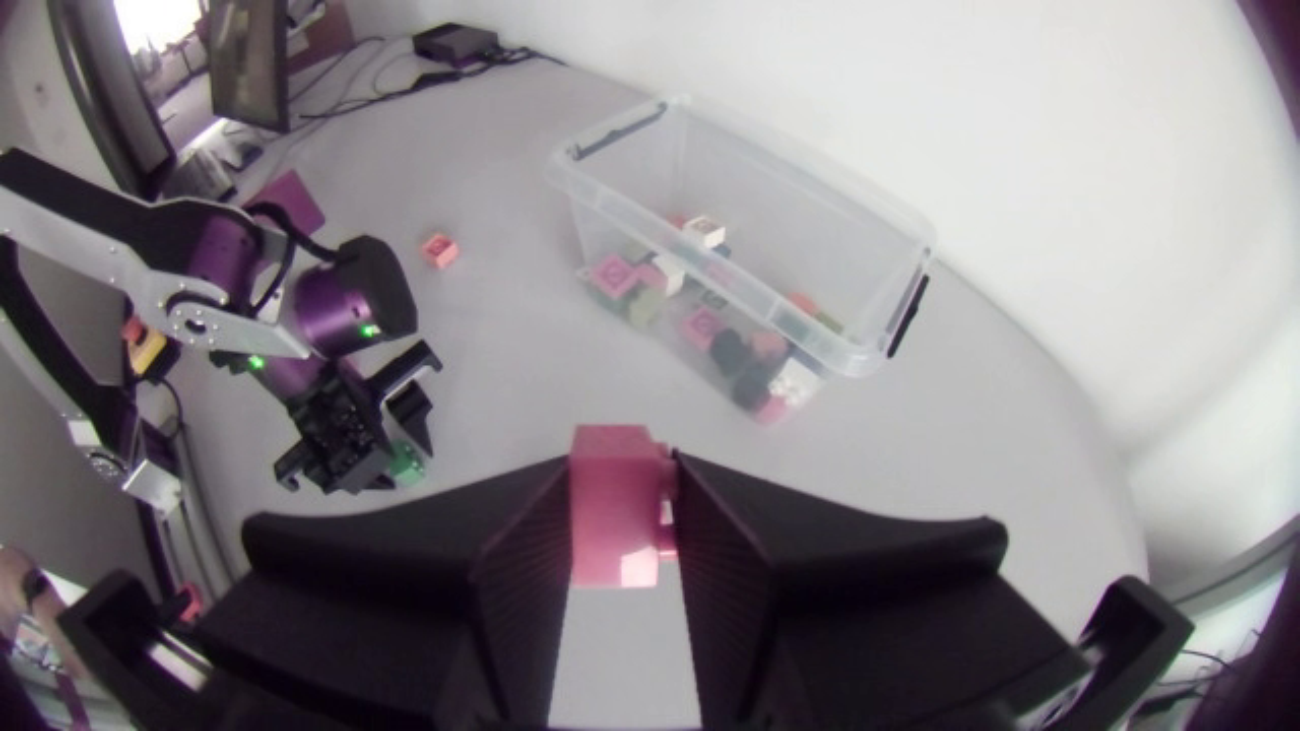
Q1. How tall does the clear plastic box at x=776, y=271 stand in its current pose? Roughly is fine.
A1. 18 cm

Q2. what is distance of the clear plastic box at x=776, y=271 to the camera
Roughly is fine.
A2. 46 cm

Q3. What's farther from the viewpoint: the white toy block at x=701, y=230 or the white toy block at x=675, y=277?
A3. The white toy block at x=701, y=230

